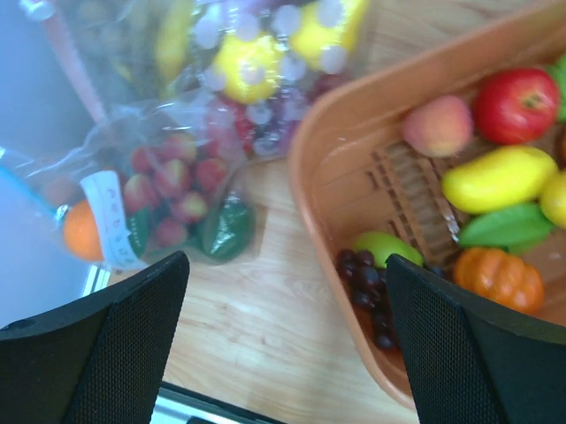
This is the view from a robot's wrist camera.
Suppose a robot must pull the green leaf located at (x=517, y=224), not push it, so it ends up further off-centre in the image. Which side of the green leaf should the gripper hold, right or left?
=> right
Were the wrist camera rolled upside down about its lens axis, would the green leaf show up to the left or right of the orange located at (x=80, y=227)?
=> left
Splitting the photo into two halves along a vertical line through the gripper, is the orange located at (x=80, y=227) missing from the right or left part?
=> right
